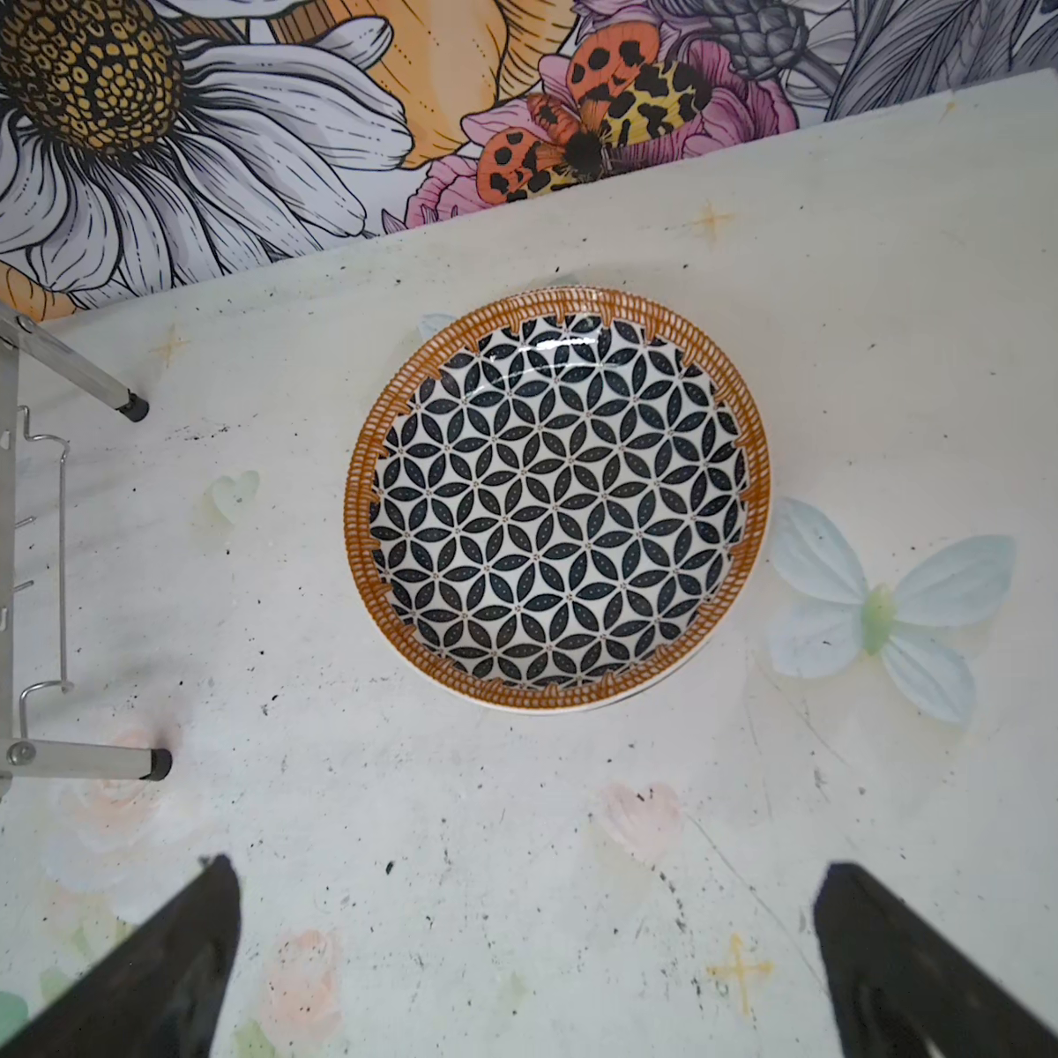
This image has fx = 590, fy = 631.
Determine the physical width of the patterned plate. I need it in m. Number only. 0.200
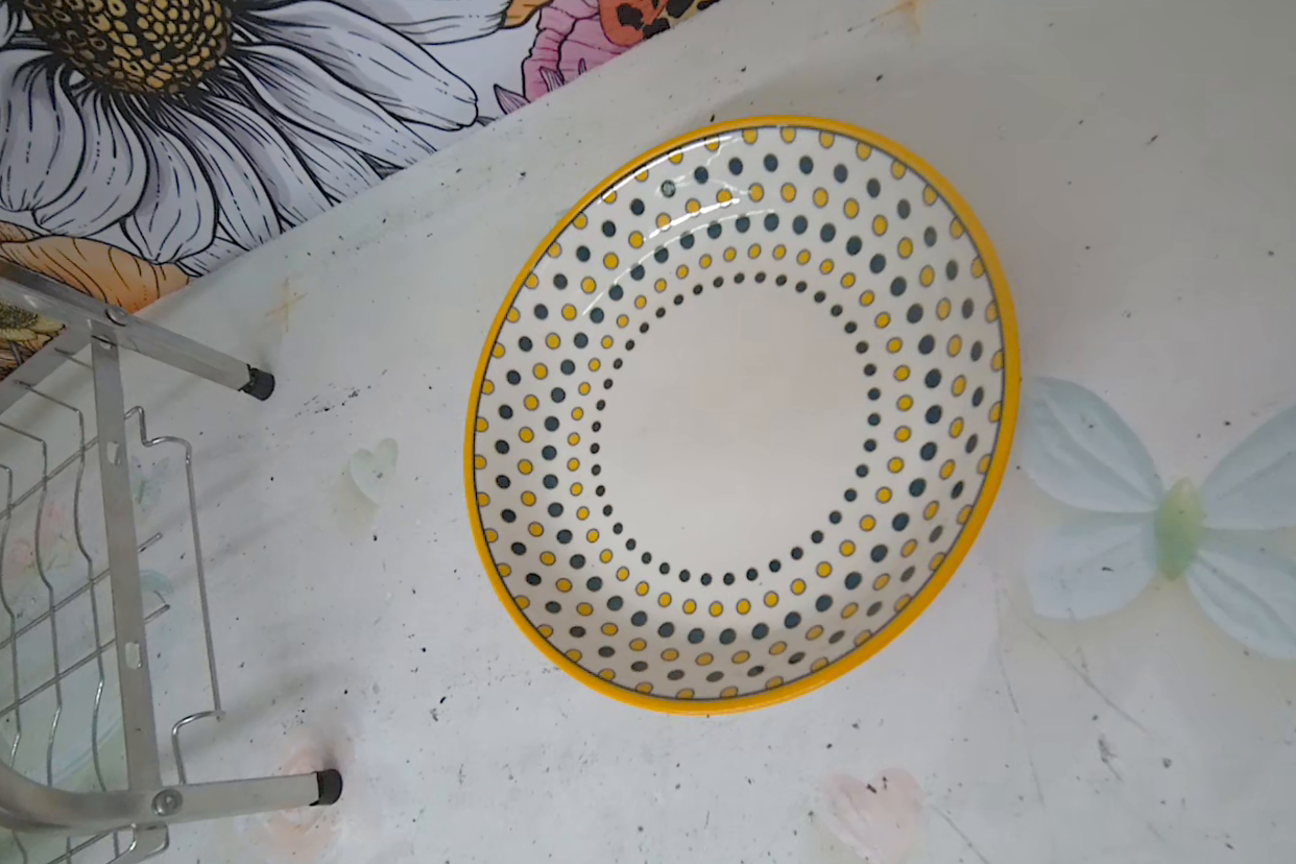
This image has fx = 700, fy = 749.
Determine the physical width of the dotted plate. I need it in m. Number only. 0.202
